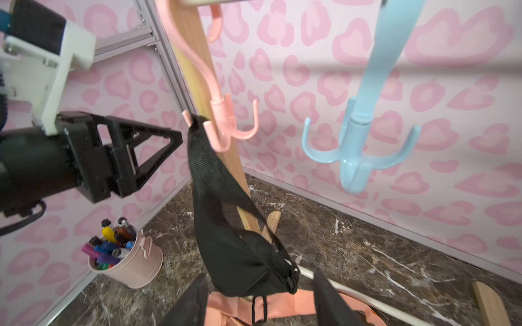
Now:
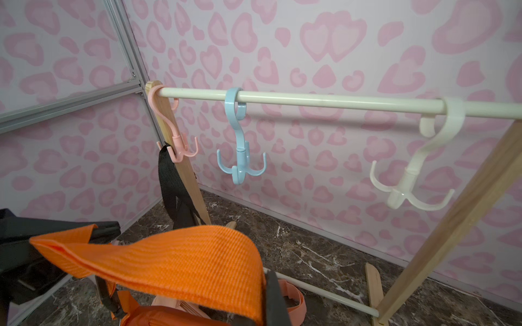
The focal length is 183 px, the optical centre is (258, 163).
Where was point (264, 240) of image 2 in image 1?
[319, 237]
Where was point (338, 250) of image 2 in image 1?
[426, 257]
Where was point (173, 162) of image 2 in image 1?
[216, 150]
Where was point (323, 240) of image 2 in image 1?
[401, 241]
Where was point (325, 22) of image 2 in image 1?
out of view
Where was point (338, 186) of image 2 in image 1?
[445, 173]
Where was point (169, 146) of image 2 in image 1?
[207, 121]
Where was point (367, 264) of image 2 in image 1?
[477, 282]
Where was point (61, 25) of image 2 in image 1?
out of view
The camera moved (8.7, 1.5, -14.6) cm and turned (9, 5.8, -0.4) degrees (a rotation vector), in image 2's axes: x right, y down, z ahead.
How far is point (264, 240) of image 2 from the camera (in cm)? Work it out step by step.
Match in image 1: (319, 237)
Lens distortion: small, but non-square pixels can throw off triangulation
Estimated depth: about 58.0 cm
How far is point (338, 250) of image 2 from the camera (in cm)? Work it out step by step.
Match in image 1: (426, 257)
Lens distortion: small, but non-square pixels can throw off triangulation
Estimated depth: about 54.1 cm
